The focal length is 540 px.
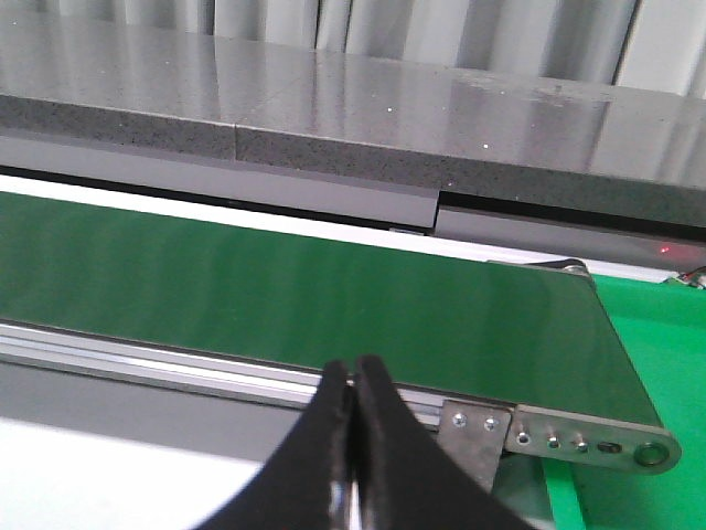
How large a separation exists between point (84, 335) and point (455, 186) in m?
0.383

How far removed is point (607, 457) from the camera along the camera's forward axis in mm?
272

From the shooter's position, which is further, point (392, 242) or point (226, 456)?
point (392, 242)

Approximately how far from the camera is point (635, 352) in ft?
1.446

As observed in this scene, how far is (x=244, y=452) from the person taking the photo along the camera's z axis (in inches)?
12.63

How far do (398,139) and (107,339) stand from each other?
1.248 feet

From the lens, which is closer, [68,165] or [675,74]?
[68,165]

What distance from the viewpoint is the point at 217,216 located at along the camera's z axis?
1.919 feet

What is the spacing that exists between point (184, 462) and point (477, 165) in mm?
383

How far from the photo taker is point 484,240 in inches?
23.66

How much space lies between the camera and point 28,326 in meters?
0.292

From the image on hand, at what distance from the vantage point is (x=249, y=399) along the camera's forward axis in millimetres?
312

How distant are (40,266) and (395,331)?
0.225 m

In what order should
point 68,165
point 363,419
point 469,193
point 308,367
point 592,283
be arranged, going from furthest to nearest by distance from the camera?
point 68,165 > point 469,193 > point 592,283 > point 308,367 > point 363,419

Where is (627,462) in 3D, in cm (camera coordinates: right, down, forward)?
(13.8, 10.4, 27.2)

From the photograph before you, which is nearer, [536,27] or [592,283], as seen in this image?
[592,283]

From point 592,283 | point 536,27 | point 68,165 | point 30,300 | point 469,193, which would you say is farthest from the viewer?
point 536,27

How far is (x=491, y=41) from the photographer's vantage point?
3.549ft

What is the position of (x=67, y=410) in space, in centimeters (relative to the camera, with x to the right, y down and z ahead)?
(-17.2, 9.6, 33.5)

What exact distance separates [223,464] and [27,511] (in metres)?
0.098

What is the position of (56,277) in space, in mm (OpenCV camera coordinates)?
(-178, 15, 334)

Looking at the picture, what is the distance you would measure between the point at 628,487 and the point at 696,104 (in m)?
0.882

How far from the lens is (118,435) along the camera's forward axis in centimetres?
32.2
